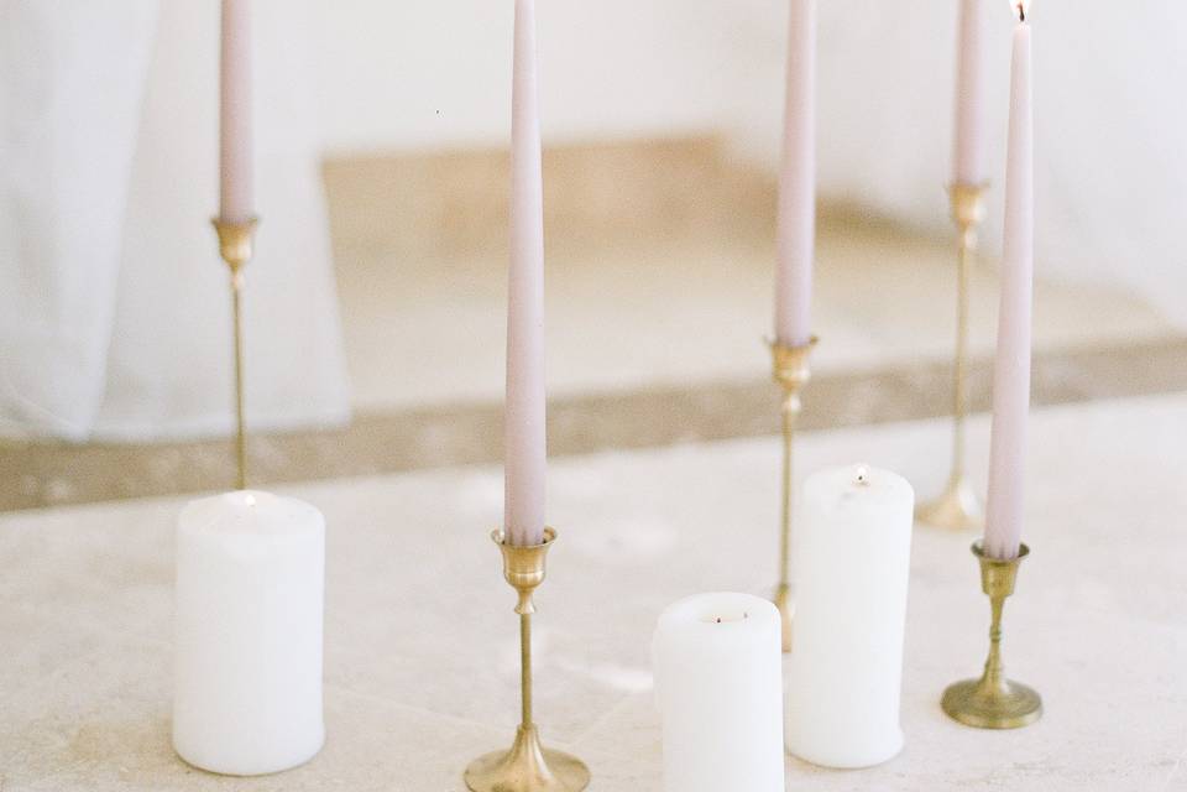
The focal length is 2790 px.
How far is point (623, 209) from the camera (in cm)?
290.9
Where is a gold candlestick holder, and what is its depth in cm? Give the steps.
Position in the image: (957, 484)
Endpoints: (952, 529), (970, 185)
Apparent size = √((970 − 952)² + (529 − 185)²) = 344 px
Actual size ≈ 23.9 cm
Depth = focal length × actual size / apparent size = 2790 × 23.9 / 344 = 193.8 cm
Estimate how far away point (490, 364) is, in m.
2.370
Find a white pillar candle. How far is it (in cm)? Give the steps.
Position in the image: (848, 616)
Endpoints: (841, 765), (858, 465)
Apparent size = √((858 − 841)² + (765 − 465)²) = 300 px
Actual size ≈ 16.8 cm
Depth = focal length × actual size / apparent size = 2790 × 16.8 / 300 = 156.2 cm
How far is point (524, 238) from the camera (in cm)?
144.0
